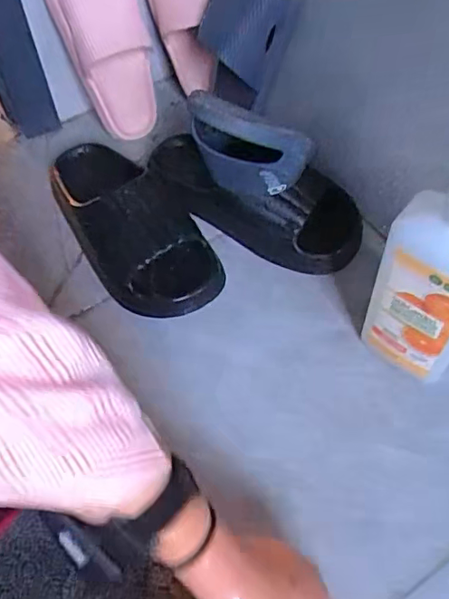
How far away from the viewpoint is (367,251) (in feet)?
1.942

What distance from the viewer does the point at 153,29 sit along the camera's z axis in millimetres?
693

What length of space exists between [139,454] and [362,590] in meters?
0.259

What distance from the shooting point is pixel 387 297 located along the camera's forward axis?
1.494ft

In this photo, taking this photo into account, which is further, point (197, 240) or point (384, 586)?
point (197, 240)

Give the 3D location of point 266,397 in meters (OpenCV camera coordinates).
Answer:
(0.042, 0.097, 0.538)

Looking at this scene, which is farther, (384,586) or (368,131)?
(368,131)

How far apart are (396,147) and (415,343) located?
205 millimetres

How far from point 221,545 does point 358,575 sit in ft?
0.565

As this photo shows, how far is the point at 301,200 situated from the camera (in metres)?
0.584

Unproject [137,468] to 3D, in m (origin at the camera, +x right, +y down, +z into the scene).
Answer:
(-0.050, 0.096, 0.310)

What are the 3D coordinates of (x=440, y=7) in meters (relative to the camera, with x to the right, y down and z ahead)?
(0.174, -0.235, 0.418)

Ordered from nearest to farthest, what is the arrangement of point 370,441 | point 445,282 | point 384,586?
point 445,282 → point 384,586 → point 370,441

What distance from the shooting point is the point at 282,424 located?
0.523 m

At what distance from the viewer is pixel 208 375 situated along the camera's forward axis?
55.3 centimetres

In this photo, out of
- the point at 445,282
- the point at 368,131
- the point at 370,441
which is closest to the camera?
the point at 445,282

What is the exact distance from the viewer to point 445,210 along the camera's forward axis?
358 millimetres

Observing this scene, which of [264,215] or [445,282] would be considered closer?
[445,282]

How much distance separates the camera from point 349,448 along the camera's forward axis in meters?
0.509

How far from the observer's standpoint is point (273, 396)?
53.8 centimetres

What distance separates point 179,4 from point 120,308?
43.4 centimetres

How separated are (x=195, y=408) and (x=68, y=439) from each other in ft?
0.839

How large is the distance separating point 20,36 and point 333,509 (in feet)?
2.033
